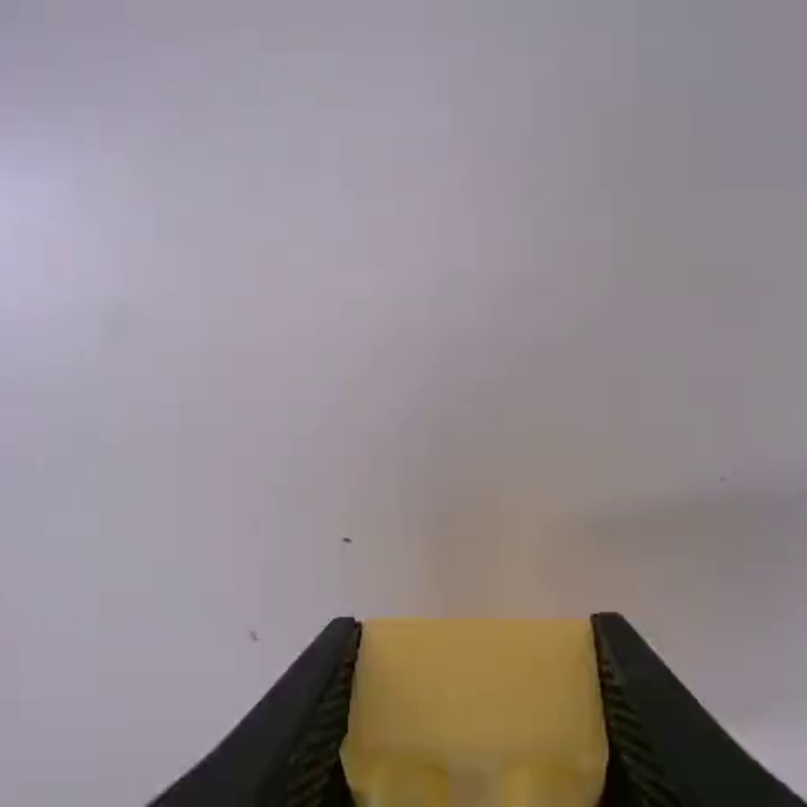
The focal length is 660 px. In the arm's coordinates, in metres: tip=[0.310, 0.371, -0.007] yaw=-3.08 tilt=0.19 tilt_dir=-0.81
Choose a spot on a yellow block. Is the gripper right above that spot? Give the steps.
Yellow block: at (476, 688)
Spot straight below the gripper: (482, 652)
Error right in the image ≈ 0.000 m
Error up in the image ≈ 0.005 m, after correcting for the viewing angle (in raw pixels, the point is below the landing spot)
Image right, in the arm's axes = (cos(yaw), sin(yaw)) = (cos(-3.08), sin(-3.08)) = (-0.998, -0.062)
Image up, in the arm's axes = (-sin(yaw), cos(yaw)) = (0.062, -0.998)
Move = error right × image right + error up × image up = 0.000 × (-0.998, -0.062) + 0.005 × (0.062, -0.998) = (0.000, -0.005) m
New position = tip + move = (0.310, 0.371) + (0.000, -0.005) = (0.310, 0.366) m
Distance to move = √(0.000² + (-0.005)²) = 0.005 m
Lined up (within 0.02 m)? 0.005 < 0.02, so yes
